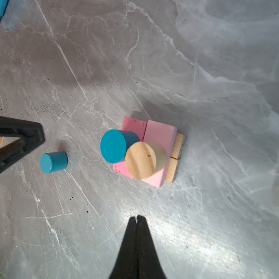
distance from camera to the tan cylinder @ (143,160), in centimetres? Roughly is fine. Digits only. 13
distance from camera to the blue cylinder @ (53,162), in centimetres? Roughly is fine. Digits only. 24
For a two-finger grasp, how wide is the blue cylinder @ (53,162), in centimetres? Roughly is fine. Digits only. 3
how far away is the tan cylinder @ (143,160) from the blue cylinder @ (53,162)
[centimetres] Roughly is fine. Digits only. 17
